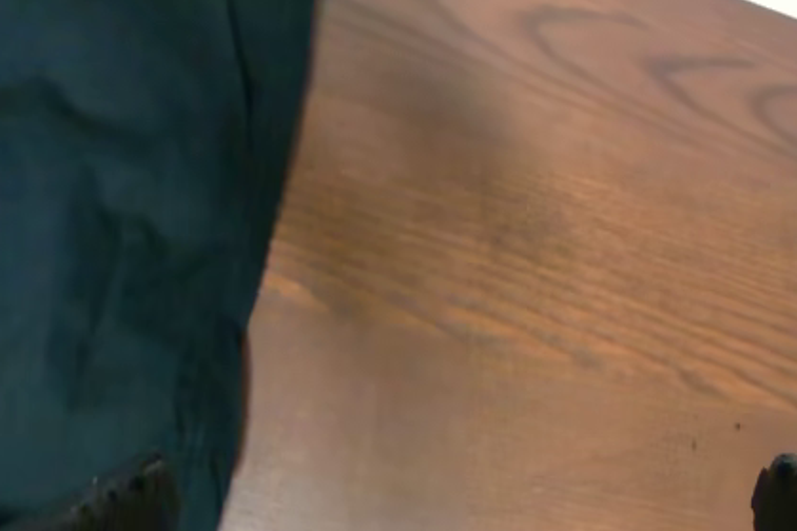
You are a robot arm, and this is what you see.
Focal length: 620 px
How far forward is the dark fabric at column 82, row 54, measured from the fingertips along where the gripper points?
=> 9.9in.
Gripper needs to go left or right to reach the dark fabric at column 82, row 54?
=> Left.
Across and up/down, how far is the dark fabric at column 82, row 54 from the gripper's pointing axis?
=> Left: 7.7in, up: 1.4in.
